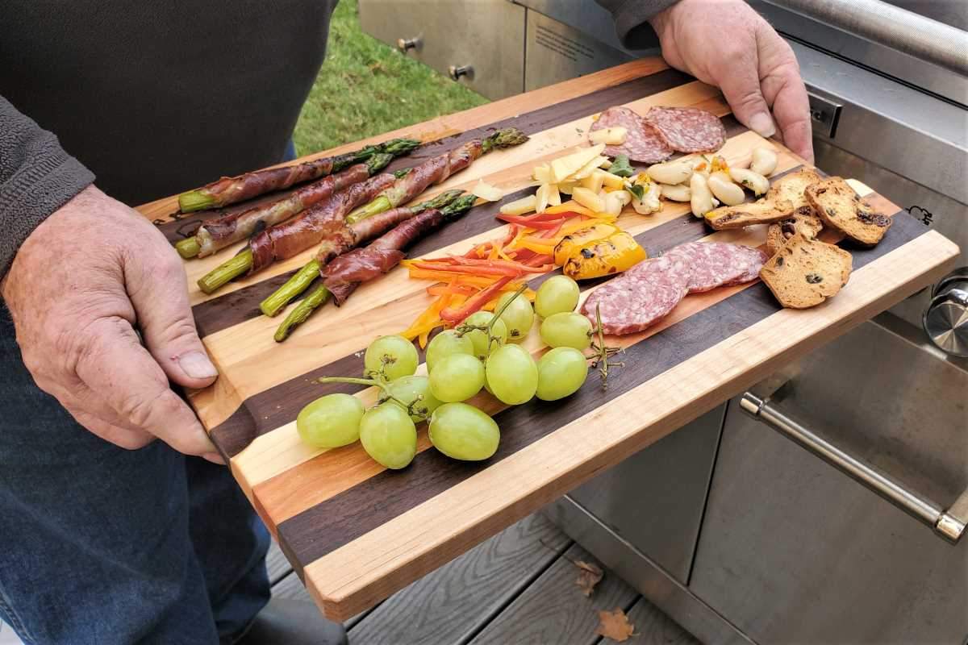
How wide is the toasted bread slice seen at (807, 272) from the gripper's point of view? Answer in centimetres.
4.7
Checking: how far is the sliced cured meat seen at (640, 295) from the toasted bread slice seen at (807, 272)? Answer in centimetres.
8.9
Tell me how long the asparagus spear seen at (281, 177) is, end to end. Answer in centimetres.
14.3
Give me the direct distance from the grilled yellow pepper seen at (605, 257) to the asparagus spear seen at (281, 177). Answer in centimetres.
20.1
